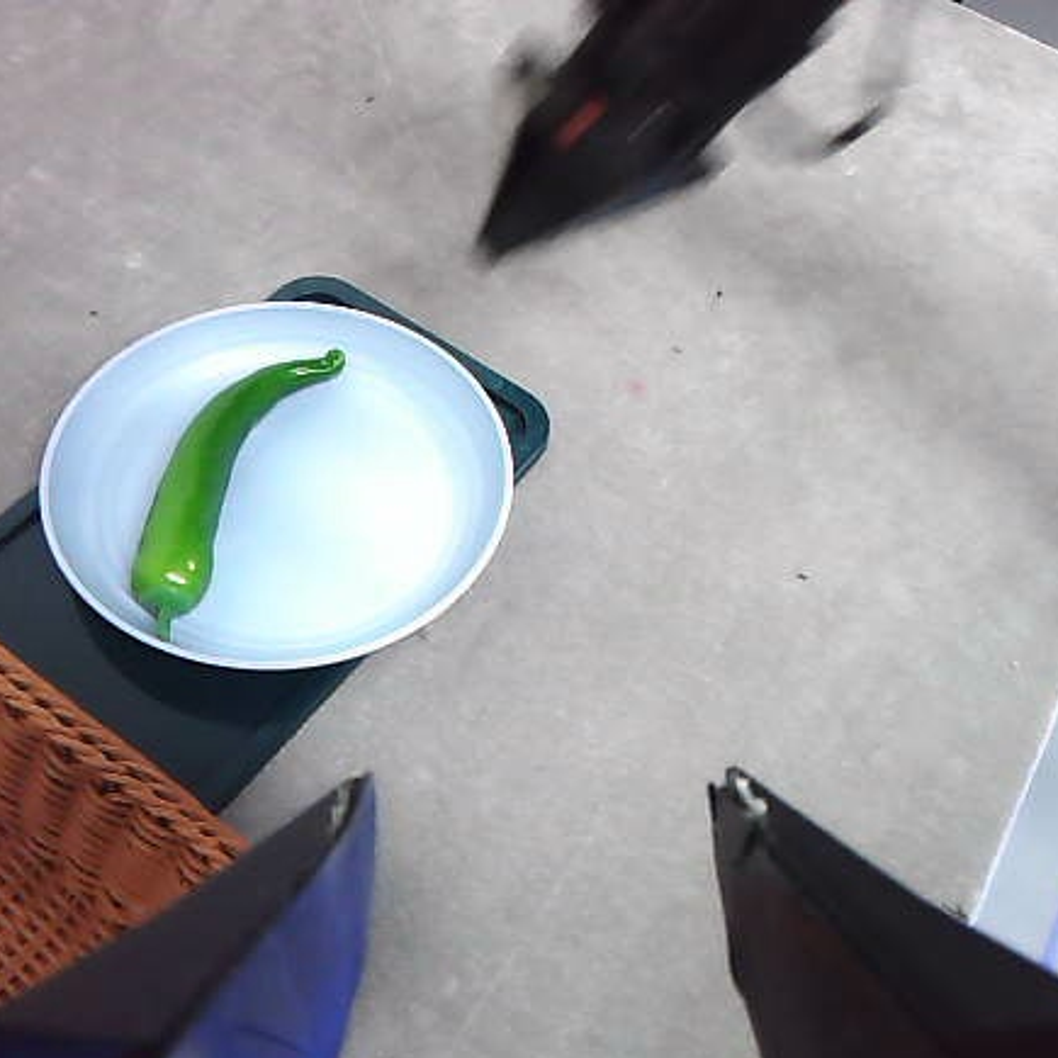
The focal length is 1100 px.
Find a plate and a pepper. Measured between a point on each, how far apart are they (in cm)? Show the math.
Plate: pixel (370, 492), depth ≈ 51.0 cm
Pepper: pixel (171, 572), depth ≈ 45.2 cm
Gap in the image plane ≈ 8.1 cm
Depth gap = 51.0 − 45.2 = 5.8 cm
Total distance = √(gap in the image plane² + depth gap²) = √(8.1² + 5.8²) = 10.0 cm
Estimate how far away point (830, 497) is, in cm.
54.7
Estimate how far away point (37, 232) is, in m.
0.57
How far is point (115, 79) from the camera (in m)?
0.64
